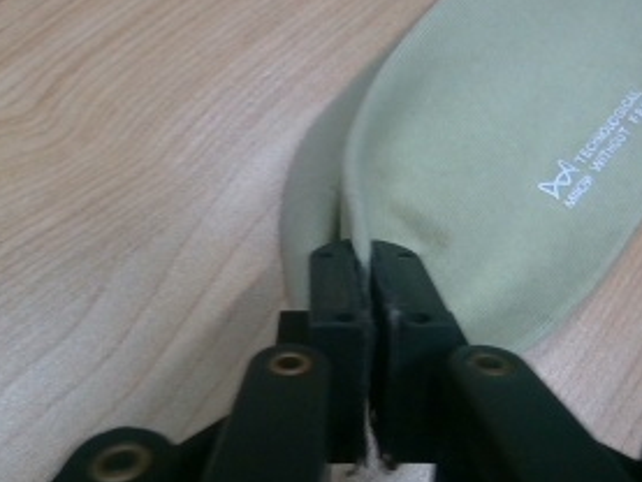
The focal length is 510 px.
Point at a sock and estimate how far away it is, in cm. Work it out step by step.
Location: (504, 154)
Opposite edges: (409, 34), (637, 228)
Size in the image = √((637 - 409)² + (228 - 34)²) = 299 px
True size ≈ 7.7 cm
Depth = focal length · true size / size in the image = 510 · 7.7 / 299 = 13.1 cm
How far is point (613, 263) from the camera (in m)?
0.125
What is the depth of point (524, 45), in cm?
13.8
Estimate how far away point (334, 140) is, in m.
0.118
